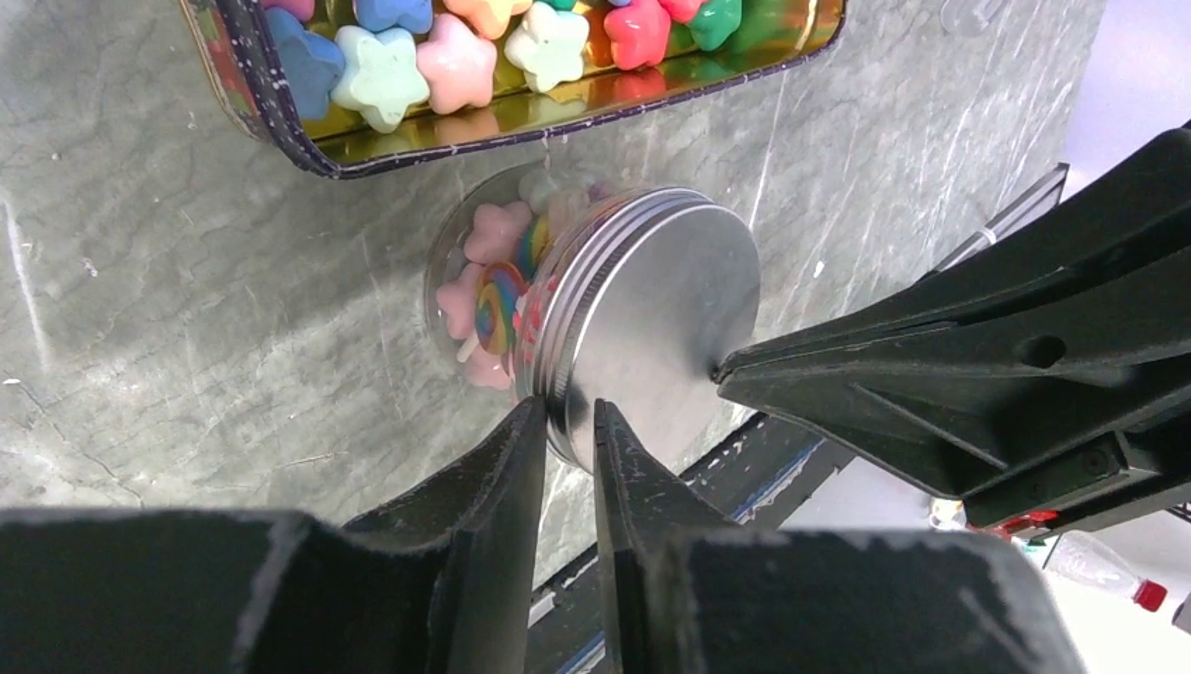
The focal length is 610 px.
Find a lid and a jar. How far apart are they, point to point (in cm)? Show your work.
Lid: pixel (655, 298), depth ≈ 15.2 cm
Jar: pixel (593, 273), depth ≈ 14.0 cm
Gap in the image plane ≈ 1.6 cm
Depth gap = 15.2 - 14.0 = 1.2 cm
Total distance = √(gap in the image plane² + depth gap²) = √(1.6² + 1.2²) = 2.0 cm
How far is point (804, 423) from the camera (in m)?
0.185
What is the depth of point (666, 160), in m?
0.237
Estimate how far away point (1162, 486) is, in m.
0.145
